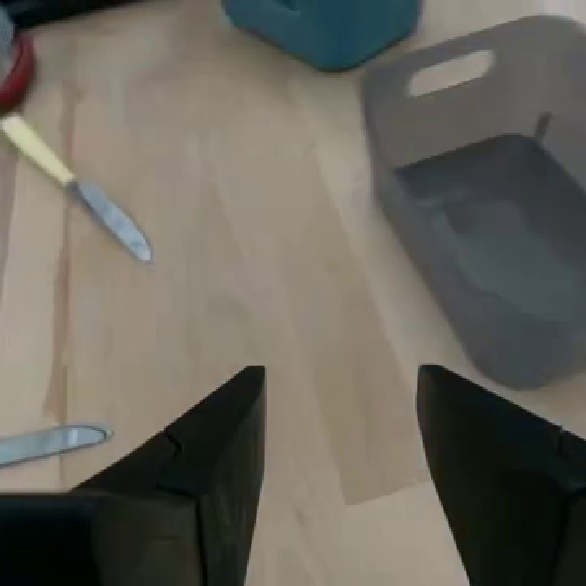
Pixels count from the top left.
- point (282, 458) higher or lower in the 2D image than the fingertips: lower
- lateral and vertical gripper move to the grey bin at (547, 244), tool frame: right by 14 centimetres and down by 3 centimetres
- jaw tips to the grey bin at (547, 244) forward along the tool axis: 21 centimetres
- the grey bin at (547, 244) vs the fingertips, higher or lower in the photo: higher
